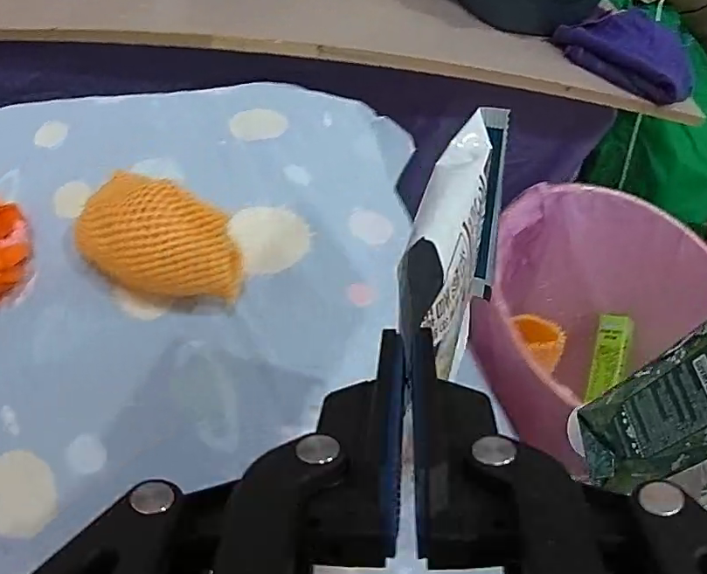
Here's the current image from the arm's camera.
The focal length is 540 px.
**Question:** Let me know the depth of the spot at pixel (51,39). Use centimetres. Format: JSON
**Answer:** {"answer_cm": 48.7}

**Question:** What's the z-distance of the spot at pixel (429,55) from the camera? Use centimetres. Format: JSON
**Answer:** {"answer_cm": 52.5}

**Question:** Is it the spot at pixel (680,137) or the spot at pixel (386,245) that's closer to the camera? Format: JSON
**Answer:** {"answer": "spot at pixel (386,245)"}

